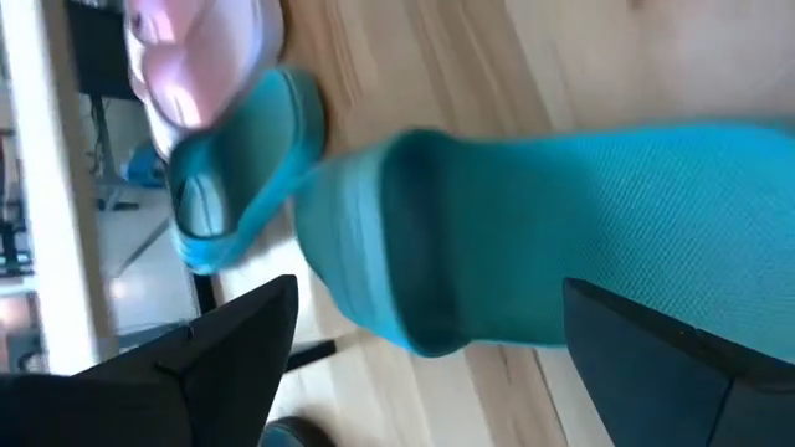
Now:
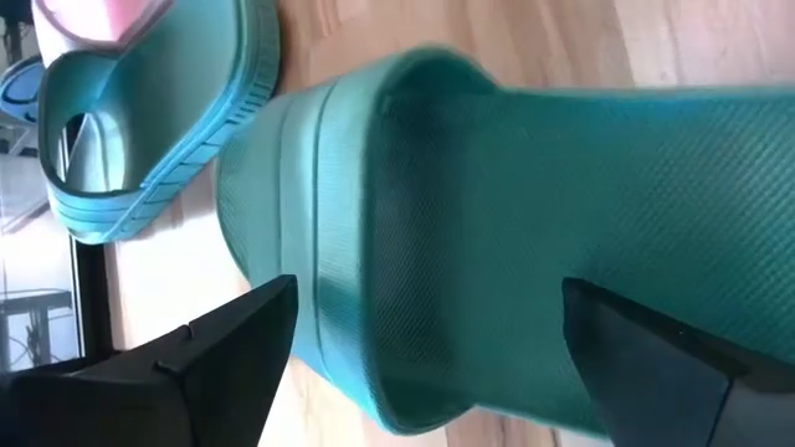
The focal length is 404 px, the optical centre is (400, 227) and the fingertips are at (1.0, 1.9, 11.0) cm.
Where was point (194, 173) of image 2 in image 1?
[272, 213]
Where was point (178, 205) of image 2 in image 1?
[263, 238]
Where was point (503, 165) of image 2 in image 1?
[475, 191]
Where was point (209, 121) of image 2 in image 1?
[279, 175]
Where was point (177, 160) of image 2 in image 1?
[259, 205]
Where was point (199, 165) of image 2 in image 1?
[275, 207]
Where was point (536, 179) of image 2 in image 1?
[495, 199]
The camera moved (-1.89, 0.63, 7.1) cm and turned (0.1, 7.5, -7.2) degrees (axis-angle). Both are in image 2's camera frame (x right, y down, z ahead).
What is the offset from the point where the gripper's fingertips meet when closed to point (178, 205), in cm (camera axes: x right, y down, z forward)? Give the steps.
Match in image 1: (263, 238)
Lens distortion: small
With the camera's turn undone = (263, 238) rotated by (-0.1, -7.5, 7.2) degrees = (201, 218)
Parallax in x = 201 - 178 = 23 px
Pixels from centre = 201 - 400 = -199 px
Depth = (focal length * move right - pixels from centre * move ahead) / parallax = (404 * (-1.89) - (-199) * 7.1) / 23 = (-763.56 - (-1412.9)) / 23 = 649.34 / 23 = 28.2 cm
Right of the camera ~ -15.7 cm
Down from the camera ~ -1.5 cm
From the fingertips = (right, down, depth) - fingertips = (-15.7, -1.5, 28.2) - (1.0, 1.9, 11.0) = (-16.7, -3.4, 17.2) cm
Between the fingers? no
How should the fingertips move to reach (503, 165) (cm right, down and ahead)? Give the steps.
Match in image 1: (475, 191)
Lens distortion: small
With the camera's turn undone = (475, 191) rotated by (-0.1, -7.5, 7.2) degrees = (425, 199)
Parallax in x = 425 - 503 = -78 px
Pixels from centre = 425 - 400 = 25 px
Depth = (focal length * move right - pixels from centre * move ahead) / parallax = (404 * (-1.89) - 25 * 7.1) / (-78) = (-763.56 - 177.5) / (-78) = -941.06 / (-78) = 12.1 cm
Right of the camera = (x - centre x) * depth / focal length = (503 - 400) * 12.1 / 404 = 3.1 cm
Down from the camera = (y - centre y) * depth / focal length = (165 - 227) * 12.1 / 404 = -1.9 cm
From the fingertips = (right, down, depth) - fingertips = (3.1, -1.9, 12.1) - (1.0, 1.9, 11.0) = (2.1, -3.8, 1.1) cm
Between the fingers? no
